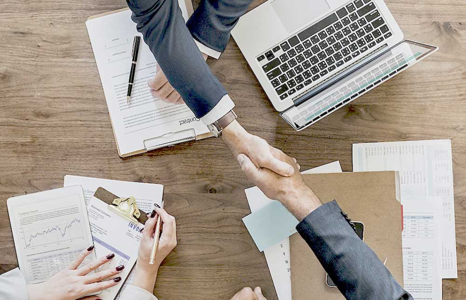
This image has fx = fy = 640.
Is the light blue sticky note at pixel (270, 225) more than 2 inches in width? Yes
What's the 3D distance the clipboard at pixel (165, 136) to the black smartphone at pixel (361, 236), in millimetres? About 467 millimetres, straight-line.
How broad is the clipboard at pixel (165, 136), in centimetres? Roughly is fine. My estimate is 22 centimetres.
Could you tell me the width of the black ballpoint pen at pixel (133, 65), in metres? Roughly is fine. Around 0.01 metres across.
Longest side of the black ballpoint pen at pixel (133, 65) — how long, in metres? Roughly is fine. Around 0.15 metres long.
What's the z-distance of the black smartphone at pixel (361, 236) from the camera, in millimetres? About 1353 millimetres.
